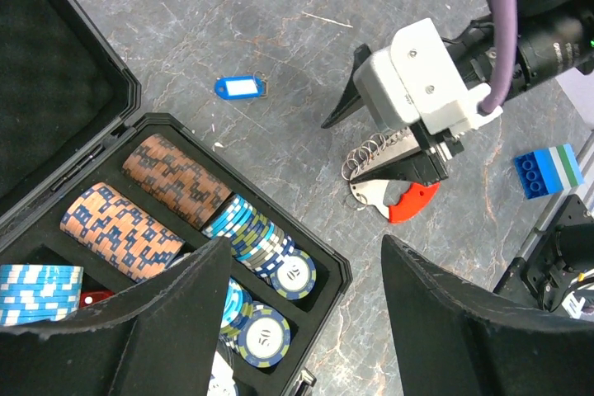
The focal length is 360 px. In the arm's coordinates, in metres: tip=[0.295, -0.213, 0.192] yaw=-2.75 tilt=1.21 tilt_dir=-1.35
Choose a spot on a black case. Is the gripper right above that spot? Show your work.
Black case: at (20, 40)
Spot straight below the gripper: (224, 276)
Error right in the image ≈ -0.146 m
Error up in the image ≈ 0.129 m
Image right, in the arm's axes = (cos(yaw), sin(yaw)) = (cos(-2.75), sin(-2.75)) = (-0.924, -0.382)
Image up, in the arm's axes = (-sin(yaw), cos(yaw)) = (0.382, -0.924)
Move = error right × image right + error up × image up = -0.146 × (-0.924, -0.382) + 0.129 × (0.382, -0.924) = (0.184, -0.063) m
Goal = tip + move = (0.295, -0.213) + (0.184, -0.063) = (0.479, -0.276) m
Distance to move = √(0.184² + (-0.063)²) = 0.194 m
Lined up (within 0.02 m)? 0.194 ≥ 0.02, so no
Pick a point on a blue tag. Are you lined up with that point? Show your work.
Blue tag: at (241, 87)
Spot straight below the gripper: (224, 276)
Error right in the image ≈ 0.005 m
Error up in the image ≈ 0.183 m
Image right, in the arm's axes = (cos(yaw), sin(yaw)) = (cos(-2.75), sin(-2.75)) = (-0.924, -0.382)
Image up, in the arm's axes = (-sin(yaw), cos(yaw)) = (0.382, -0.924)
Move = error right × image right + error up × image up = 0.005 × (-0.924, -0.382) + 0.183 × (0.382, -0.924) = (0.065, -0.171) m
Goal = tip + move = (0.295, -0.213) + (0.065, -0.171) = (0.360, -0.384) m
Distance to move = √(0.065² + (-0.171)²) = 0.183 m
Lined up (within 0.02 m)? 0.183 ≥ 0.02, so no
